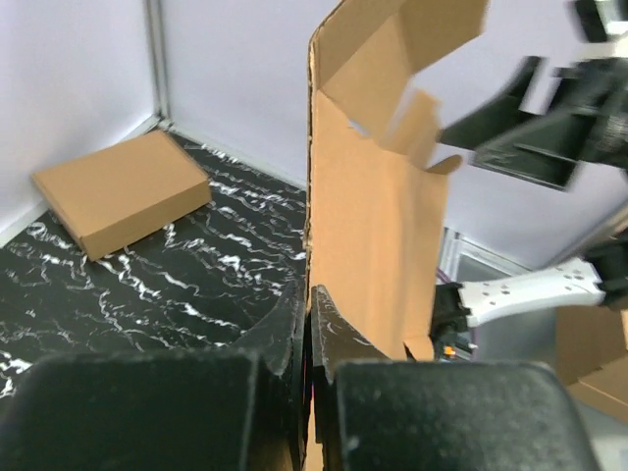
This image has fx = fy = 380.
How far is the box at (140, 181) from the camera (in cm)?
69.6
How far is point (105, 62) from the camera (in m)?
0.741
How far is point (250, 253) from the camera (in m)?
0.761
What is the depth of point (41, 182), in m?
0.678
